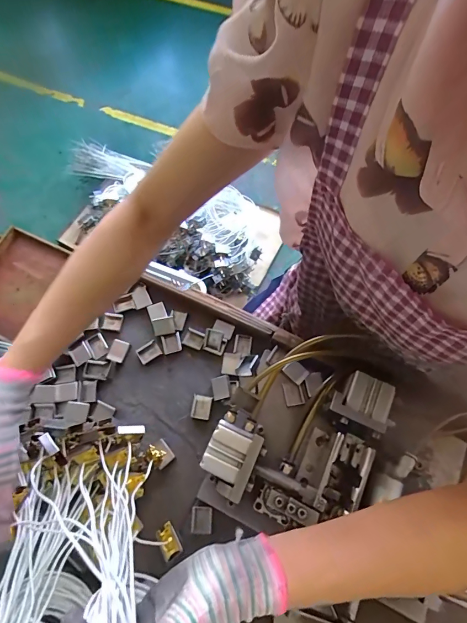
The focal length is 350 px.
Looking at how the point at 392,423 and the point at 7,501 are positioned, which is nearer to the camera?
the point at 7,501

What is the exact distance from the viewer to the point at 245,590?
0.251 metres

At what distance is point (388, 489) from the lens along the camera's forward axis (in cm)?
41.9

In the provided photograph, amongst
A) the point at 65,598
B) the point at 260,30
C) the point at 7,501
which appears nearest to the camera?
the point at 260,30

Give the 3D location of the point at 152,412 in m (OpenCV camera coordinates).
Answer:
(-0.118, 0.147, 0.504)

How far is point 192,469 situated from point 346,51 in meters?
0.472

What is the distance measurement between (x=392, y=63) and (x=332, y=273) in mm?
177

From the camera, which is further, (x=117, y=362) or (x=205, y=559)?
(x=117, y=362)

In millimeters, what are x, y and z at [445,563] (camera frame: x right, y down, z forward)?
(159, 189, 260)

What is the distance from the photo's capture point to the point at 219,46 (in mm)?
243

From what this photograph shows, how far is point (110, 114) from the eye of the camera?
1.648 metres

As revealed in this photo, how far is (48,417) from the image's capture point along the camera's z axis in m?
0.492

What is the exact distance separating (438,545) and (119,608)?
0.814 feet

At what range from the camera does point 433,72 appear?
0.172 m

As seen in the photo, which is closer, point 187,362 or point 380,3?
point 380,3

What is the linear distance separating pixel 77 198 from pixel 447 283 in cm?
170.6

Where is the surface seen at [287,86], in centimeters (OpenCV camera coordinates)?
(3.7, -15.1, 23.4)

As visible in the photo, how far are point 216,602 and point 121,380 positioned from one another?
332 mm

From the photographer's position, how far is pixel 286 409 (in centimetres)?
48.5

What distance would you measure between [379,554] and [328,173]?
0.985ft

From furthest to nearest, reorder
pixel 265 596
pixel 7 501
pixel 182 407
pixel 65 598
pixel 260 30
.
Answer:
1. pixel 182 407
2. pixel 65 598
3. pixel 7 501
4. pixel 265 596
5. pixel 260 30

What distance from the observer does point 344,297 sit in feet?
1.140

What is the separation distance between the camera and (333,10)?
0.197 m
